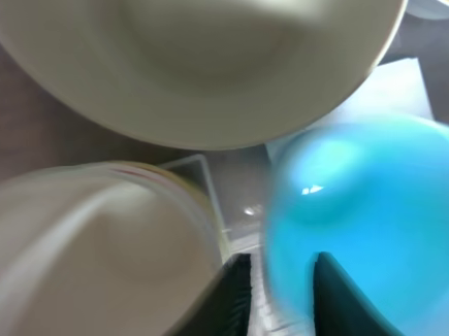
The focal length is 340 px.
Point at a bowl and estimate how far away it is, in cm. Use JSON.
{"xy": [203, 56], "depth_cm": 19.1}
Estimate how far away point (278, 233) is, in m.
0.217
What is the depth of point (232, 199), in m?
0.222
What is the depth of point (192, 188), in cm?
20.8
